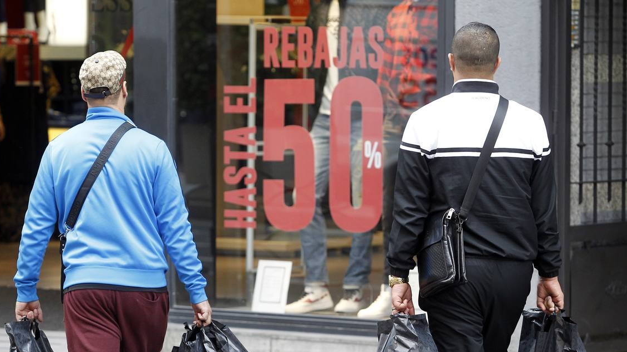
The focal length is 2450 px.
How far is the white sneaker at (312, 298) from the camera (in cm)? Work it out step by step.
Edges: (285, 307), (332, 300)
Physical span across the line of sight ≈ 33.7 cm
Apparent span = √((332 - 285)² + (307 - 300)²) = 48 px
Distance from the camera = focal length × physical span / apparent span = 2450 × 33.7 / 48 = 1720.1 cm
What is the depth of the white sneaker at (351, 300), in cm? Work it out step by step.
Edges: (335, 305), (364, 305)
Physical span across the line of sight ≈ 20.0 cm
Apparent span = 364 - 335 = 29 px
Distance from the camera = focal length × physical span / apparent span = 2450 × 20.0 / 29 = 1689.7 cm
